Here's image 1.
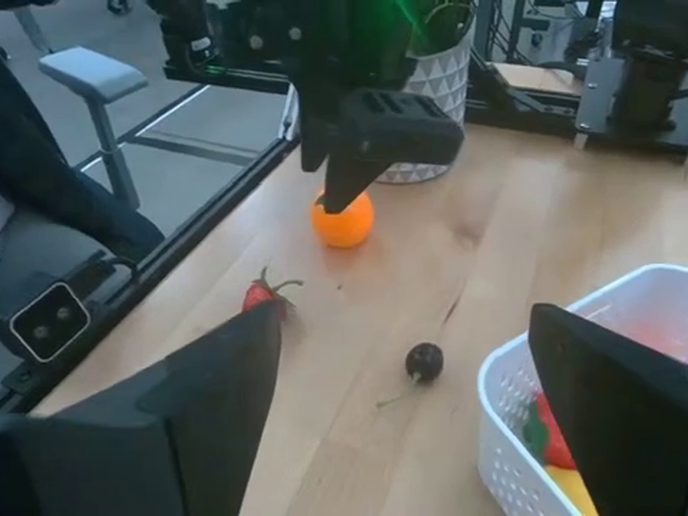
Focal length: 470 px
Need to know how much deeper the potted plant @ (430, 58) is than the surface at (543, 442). My estimate is 15.0 cm.
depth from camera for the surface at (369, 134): Depth: 20.2 cm.
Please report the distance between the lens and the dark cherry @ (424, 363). The camera is 29.3 cm from the dark cherry @ (424, 363).
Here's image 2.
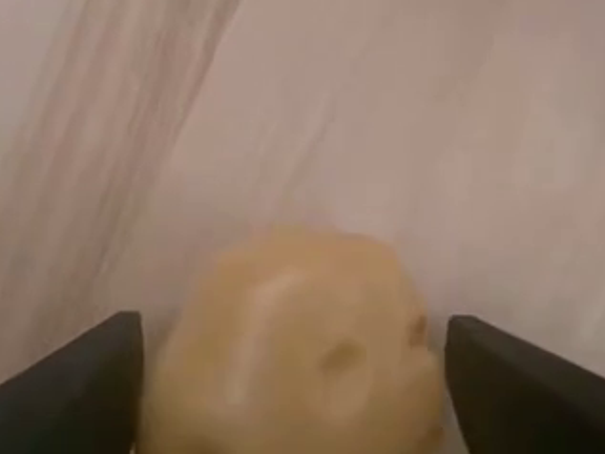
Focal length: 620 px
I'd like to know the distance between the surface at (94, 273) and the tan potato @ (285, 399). They're about 5.0 cm apart.
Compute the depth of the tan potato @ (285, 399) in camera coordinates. 8.3 cm, roughly.
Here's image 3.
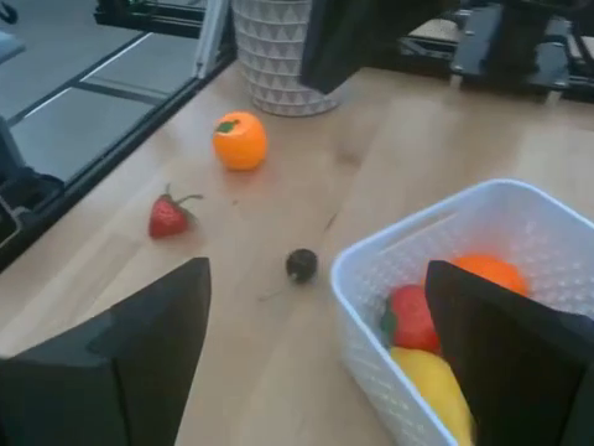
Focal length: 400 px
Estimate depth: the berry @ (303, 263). 29.9 cm or so.
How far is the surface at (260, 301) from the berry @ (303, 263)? Roughly 4.3 cm.
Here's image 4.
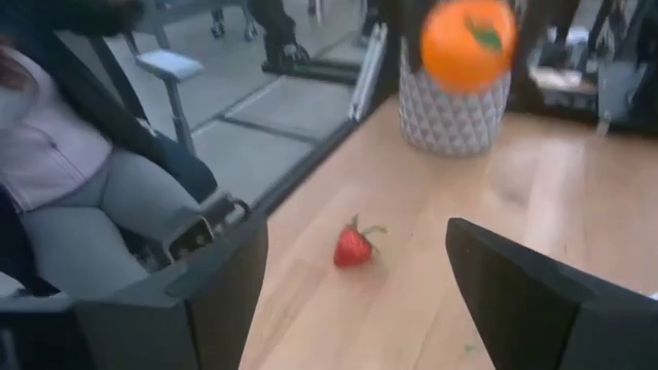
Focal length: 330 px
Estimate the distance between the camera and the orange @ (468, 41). About 17.6 cm from the camera.
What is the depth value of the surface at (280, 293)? Estimated at 28.7 cm.
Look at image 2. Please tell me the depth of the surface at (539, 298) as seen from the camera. Close to 11.9 cm.
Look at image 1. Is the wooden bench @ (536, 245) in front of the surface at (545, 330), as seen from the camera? no
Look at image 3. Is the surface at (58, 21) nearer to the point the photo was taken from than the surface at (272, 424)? no
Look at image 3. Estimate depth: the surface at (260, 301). I'd say 29.8 cm.
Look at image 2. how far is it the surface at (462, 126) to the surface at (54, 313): I get 8.5 cm.
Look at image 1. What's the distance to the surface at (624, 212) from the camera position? Depth: 41.0 cm.
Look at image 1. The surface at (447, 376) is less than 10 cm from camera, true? no
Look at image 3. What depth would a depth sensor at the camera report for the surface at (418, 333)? The surface at (418, 333) sits about 24.0 cm away.
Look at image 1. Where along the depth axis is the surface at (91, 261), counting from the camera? Estimated at 35.8 cm.
